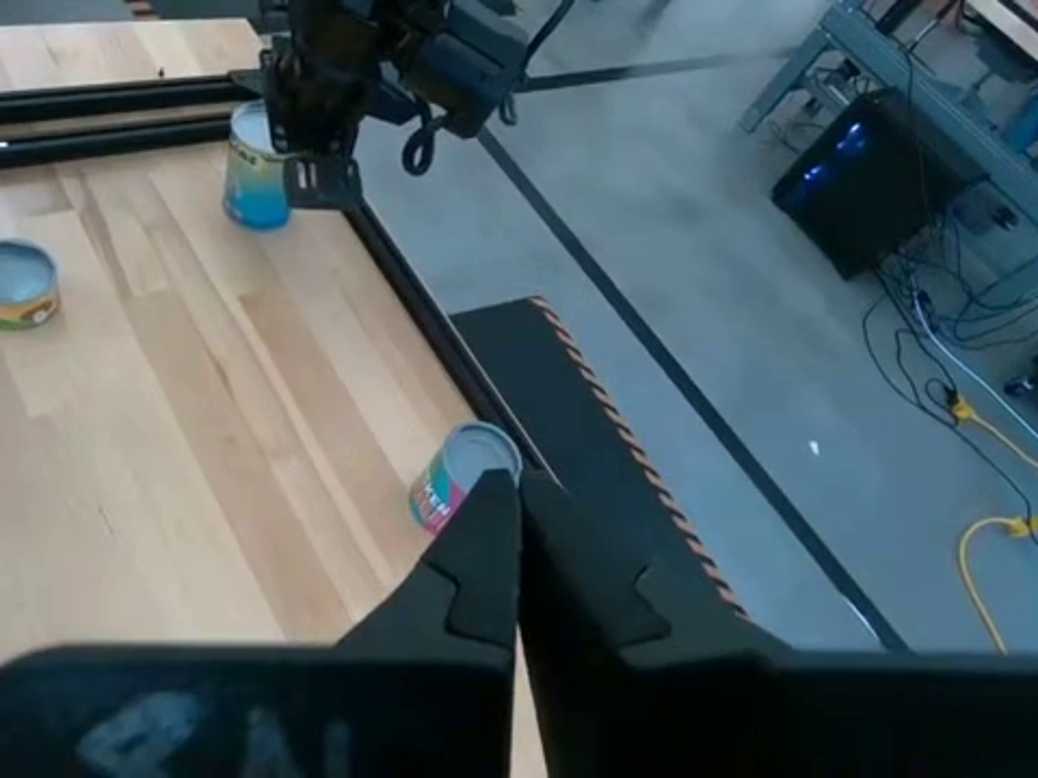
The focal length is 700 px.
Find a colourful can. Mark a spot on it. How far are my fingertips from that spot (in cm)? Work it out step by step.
Where the fingertips would meet: pixel (510, 501), depth ≈ 10.9 cm
Colourful can: pixel (7, 266), depth ≈ 53.4 cm
Ahead = object depth − fingertip depth = 53.4 − 10.9 = 42.5 cm
Right of the fingertips ≈ -34.5 cm
Down from the fingertips ≈ -10.7 cm
Straight-line distance = √(ahead² + right² + down²) = √(42.5² + (-34.5)² + (-10.7)²) = 55.8 cm
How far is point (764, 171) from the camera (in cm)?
288.5
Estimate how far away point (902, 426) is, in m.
2.303
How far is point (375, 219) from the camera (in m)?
0.714
